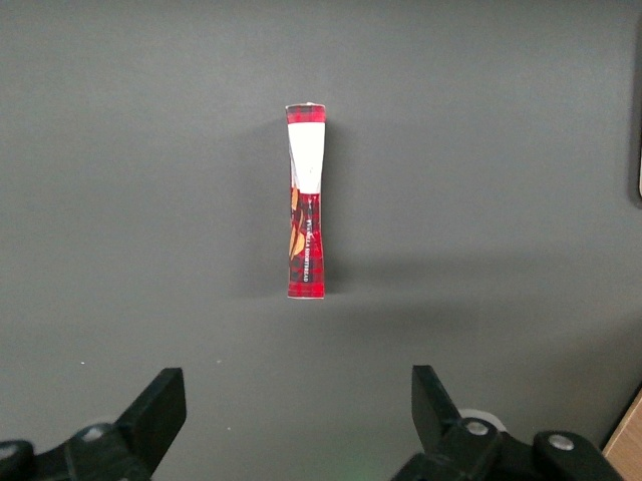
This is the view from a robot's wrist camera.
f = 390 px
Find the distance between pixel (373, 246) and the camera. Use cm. 53.1
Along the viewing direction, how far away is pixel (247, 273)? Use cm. 53.7
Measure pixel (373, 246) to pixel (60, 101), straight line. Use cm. 44.3
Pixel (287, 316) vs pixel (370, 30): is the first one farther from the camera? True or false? true
